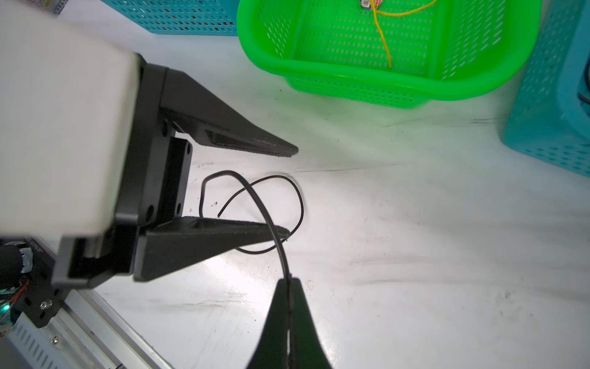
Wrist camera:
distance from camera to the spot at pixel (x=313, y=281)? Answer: The camera sees the spot at pixel (x=313, y=281) at a depth of 25.3 centimeters.
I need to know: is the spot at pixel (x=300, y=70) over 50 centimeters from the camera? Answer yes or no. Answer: no
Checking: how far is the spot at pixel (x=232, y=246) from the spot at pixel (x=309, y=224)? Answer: As the crow flies, the spot at pixel (x=232, y=246) to the spot at pixel (x=309, y=224) is 16.2 centimeters.
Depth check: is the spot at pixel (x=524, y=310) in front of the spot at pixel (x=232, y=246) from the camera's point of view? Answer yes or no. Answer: no
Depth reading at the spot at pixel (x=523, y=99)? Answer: The distance from the camera to the spot at pixel (x=523, y=99) is 22.4 centimeters.
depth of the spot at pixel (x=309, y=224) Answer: The spot at pixel (x=309, y=224) lies at roughly 26.4 centimeters from the camera.
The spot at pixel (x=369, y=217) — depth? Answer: The range from the camera to the spot at pixel (x=369, y=217) is 25.3 centimeters.
